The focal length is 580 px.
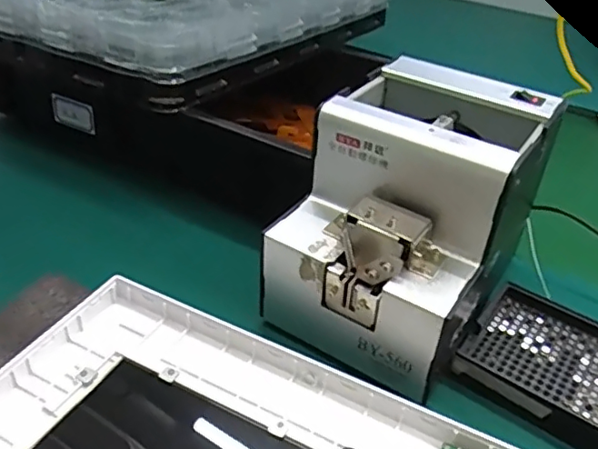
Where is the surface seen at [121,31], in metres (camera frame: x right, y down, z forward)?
(-0.147, -0.160, 0.482)

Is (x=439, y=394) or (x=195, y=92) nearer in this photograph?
(x=439, y=394)

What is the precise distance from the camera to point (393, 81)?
0.42m

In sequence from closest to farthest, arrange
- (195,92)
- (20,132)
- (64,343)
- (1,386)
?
1. (1,386)
2. (64,343)
3. (195,92)
4. (20,132)

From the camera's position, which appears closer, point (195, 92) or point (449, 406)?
point (449, 406)

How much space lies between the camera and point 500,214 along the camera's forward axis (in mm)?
323

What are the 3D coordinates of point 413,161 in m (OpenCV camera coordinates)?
(0.067, -0.037, 0.341)

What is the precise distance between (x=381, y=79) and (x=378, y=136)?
0.296ft

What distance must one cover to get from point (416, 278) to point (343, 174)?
3.44 inches

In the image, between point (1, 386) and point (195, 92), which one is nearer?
point (1, 386)

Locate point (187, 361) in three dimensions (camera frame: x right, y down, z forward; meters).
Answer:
(-0.070, 0.086, 0.364)

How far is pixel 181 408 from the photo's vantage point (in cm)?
115.1

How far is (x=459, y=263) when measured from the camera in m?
0.35

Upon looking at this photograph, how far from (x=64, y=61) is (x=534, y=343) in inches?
17.84

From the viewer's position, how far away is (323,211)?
0.39 m

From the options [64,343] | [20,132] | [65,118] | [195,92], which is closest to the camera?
[64,343]

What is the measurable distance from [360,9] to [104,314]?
506 millimetres

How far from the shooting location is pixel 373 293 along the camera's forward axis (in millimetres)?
335

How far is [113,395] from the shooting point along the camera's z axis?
3.604ft

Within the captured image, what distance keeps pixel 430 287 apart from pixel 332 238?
0.226ft

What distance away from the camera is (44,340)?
360mm

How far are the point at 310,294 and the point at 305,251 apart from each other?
0.03 meters

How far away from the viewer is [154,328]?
38.6 centimetres
